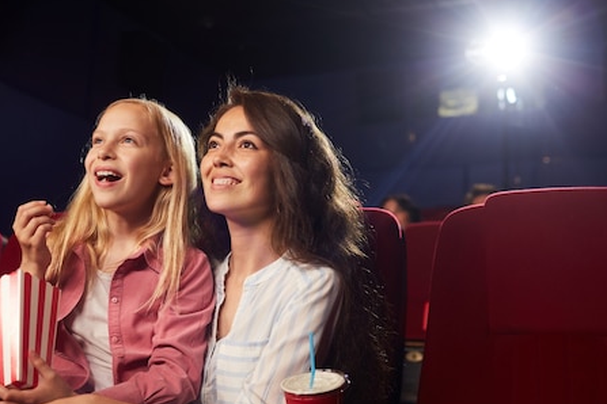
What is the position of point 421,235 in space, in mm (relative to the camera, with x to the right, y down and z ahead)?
(405, 114, 2469)

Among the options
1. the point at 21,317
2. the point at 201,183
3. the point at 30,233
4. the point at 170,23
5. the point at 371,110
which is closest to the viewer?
the point at 21,317

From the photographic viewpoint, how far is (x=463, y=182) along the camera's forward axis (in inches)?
254

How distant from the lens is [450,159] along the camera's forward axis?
6.54 metres

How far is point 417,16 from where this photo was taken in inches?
225

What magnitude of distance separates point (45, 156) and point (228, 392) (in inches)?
153

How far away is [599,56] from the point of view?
616cm

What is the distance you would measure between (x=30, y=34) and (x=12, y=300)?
3.92 metres

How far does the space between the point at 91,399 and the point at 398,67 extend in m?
6.13

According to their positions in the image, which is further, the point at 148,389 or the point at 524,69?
the point at 524,69

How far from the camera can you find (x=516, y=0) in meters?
5.40

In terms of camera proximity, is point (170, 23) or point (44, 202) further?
point (170, 23)

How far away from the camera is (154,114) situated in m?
1.34

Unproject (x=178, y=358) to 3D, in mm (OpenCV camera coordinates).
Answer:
(-189, 237, 1081)

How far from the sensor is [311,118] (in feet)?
4.42

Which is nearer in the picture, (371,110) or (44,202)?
(44,202)

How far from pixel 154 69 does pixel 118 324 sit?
473 cm

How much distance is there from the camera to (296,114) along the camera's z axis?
128 cm

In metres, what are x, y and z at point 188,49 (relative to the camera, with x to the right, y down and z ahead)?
(-1.01, -1.34, 6.29)

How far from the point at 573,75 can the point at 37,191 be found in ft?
14.7

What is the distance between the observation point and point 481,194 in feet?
12.6

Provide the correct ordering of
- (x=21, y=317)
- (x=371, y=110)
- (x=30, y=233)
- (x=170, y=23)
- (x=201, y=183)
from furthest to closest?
1. (x=371, y=110)
2. (x=170, y=23)
3. (x=201, y=183)
4. (x=30, y=233)
5. (x=21, y=317)

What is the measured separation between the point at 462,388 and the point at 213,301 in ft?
1.46
